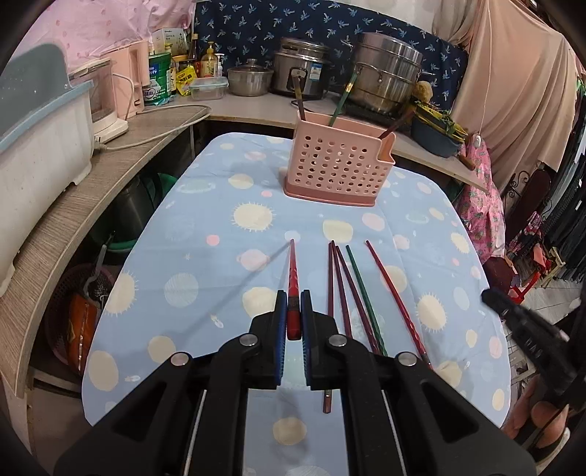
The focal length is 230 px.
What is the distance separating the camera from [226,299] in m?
0.258

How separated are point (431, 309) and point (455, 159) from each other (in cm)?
82.0

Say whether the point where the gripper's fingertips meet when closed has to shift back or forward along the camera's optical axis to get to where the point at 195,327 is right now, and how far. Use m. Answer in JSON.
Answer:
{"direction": "forward", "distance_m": 0.096}

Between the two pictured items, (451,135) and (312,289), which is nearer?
(312,289)

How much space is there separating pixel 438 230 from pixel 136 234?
30.74 inches

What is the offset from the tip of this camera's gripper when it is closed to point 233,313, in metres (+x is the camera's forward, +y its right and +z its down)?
(0.117, -0.071, 0.055)

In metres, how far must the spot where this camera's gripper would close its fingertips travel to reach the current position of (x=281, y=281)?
0.161

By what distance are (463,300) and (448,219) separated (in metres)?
0.237

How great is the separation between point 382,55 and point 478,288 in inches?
30.67

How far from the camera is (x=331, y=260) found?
0.323m

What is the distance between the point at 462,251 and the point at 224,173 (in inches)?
21.33

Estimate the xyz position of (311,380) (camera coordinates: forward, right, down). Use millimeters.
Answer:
(65, 6, 48)

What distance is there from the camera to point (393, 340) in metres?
0.256

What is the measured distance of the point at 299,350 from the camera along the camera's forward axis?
0.234 m

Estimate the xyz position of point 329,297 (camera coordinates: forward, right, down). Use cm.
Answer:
(28.4, 4.6, 7.9)

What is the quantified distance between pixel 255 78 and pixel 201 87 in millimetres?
210

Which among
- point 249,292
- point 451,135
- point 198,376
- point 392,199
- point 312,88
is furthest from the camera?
point 312,88

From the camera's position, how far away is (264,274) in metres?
0.291

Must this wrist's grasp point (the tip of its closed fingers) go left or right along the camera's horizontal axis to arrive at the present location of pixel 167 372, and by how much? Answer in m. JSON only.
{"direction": "left", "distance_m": 0.042}

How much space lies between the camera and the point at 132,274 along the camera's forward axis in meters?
0.248

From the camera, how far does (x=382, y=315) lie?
27.9cm

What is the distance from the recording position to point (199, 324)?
0.230m

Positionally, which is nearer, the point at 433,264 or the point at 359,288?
the point at 359,288

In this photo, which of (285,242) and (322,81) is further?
(322,81)

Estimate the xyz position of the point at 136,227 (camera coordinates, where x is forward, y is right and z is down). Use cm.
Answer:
(52.6, -44.6, -2.7)

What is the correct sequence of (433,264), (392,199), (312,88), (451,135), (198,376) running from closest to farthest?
(198,376) → (433,264) → (392,199) → (451,135) → (312,88)

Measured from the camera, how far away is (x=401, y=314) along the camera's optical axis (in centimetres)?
28.4
